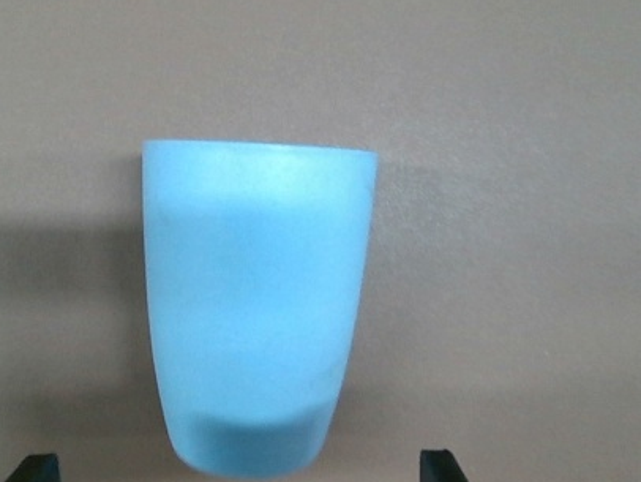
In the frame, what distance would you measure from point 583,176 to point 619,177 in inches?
0.62

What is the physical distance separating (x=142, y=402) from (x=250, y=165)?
120mm

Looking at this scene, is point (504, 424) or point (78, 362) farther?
point (504, 424)

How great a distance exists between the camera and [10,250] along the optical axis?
0.232m

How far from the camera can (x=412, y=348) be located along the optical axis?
251mm

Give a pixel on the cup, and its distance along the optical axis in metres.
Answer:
[258,301], 0.180 metres

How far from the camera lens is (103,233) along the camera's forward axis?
236 millimetres

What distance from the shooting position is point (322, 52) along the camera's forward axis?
0.804 feet

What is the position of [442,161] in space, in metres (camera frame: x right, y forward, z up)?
(0.049, 0.251, 0.032)

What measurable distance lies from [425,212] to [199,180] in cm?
10.9

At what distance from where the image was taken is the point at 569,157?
0.258m

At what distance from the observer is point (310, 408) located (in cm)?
19.4

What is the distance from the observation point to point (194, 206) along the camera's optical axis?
0.578ft

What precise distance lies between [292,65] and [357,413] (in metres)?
0.142

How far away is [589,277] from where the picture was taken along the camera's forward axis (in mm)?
259

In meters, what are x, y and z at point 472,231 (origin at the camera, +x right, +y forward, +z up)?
(0.062, 0.253, 0.004)

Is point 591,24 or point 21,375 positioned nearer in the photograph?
point 21,375

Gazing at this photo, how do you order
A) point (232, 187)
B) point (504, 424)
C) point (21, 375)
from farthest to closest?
point (504, 424) → point (21, 375) → point (232, 187)
